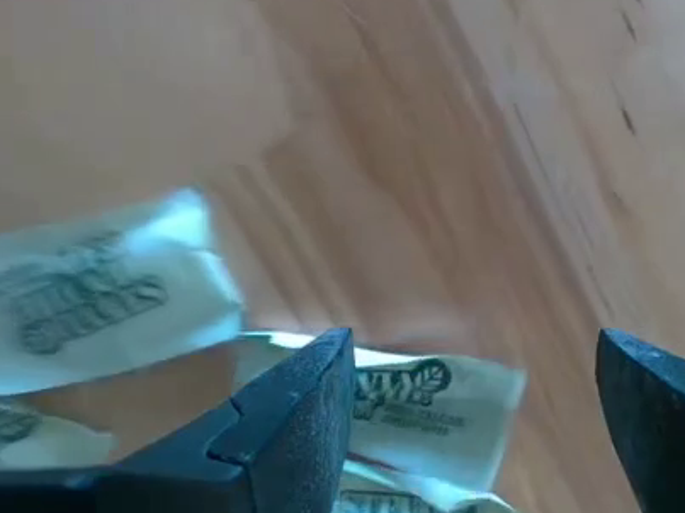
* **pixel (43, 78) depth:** 0.120 m.
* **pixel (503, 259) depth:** 0.119 m.
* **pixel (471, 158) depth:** 0.116 m.
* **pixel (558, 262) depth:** 0.119 m.
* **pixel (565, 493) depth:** 0.129 m.
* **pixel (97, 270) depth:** 0.126 m.
